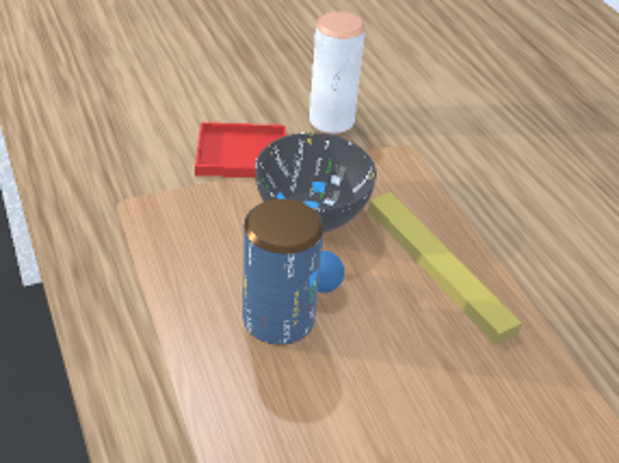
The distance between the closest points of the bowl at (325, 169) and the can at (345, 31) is 3 inches.
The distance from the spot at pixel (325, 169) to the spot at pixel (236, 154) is 4 inches.
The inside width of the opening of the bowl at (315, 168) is 5 inches.
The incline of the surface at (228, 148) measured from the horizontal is 0 degrees.
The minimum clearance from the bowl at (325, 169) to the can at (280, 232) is 2 inches.
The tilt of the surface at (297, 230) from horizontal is 1 degree.
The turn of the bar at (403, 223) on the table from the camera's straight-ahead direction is 35 degrees.
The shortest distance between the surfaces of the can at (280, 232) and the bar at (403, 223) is 5 inches.
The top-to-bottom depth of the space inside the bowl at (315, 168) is 2 inches.
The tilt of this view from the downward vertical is 47 degrees.
